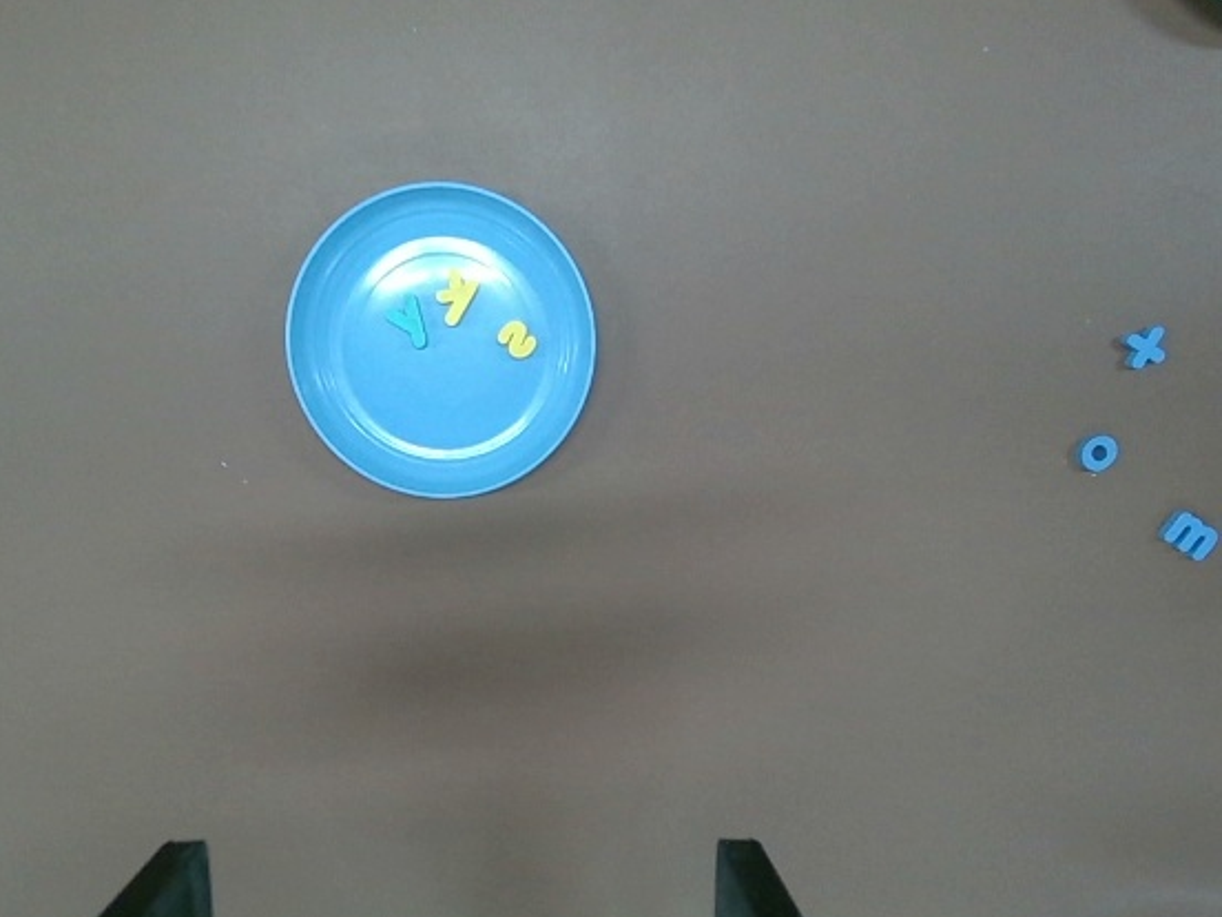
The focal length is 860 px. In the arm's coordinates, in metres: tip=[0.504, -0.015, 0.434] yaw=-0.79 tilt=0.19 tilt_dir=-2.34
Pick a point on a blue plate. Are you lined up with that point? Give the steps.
Blue plate: pixel (441, 335)
Going straight down, the gripper lands at: (501, 451)
Error right in the picture ≈ -0.038 m
Error up in the picture ≈ 0.077 m
Picture right, in the arm's axes = (cos(yaw), sin(yaw)) = (cos(-0.79), sin(-0.79)) = (0.704, -0.710)
Picture up, in the arm's axes = (-sin(yaw), cos(yaw)) = (0.710, 0.704)
Move = error right × picture right + error up × picture up = -0.038 × (0.704, -0.710) + 0.077 × (0.710, 0.704) = (0.028, 0.081) m
Goal = tip + move = (0.504, -0.015) + (0.028, 0.081) = (0.532, 0.066) m
Distance to move = √(0.028² + 0.081²) = 0.086 m
Lined up (within 0.02 m)? 0.086 ≥ 0.02, so no
